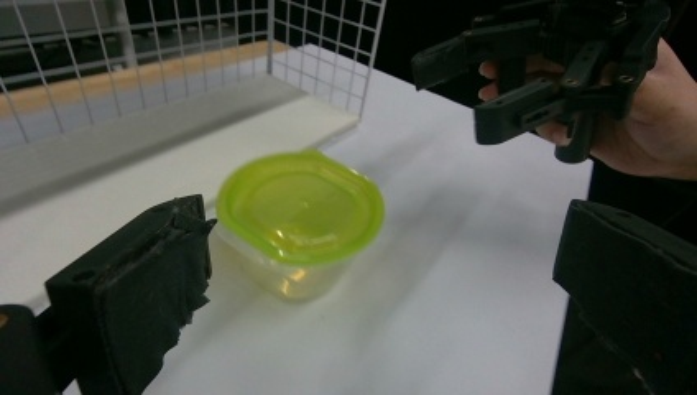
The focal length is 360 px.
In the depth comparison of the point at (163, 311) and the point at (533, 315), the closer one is the point at (163, 311).
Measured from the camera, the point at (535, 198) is 39 cm away.
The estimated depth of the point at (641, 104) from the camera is 20 cm.
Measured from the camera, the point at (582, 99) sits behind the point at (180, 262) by 10 cm.
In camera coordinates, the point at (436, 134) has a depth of 47 cm.
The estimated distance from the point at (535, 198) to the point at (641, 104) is 20 cm.
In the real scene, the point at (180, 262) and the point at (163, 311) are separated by 1 cm, point to point.
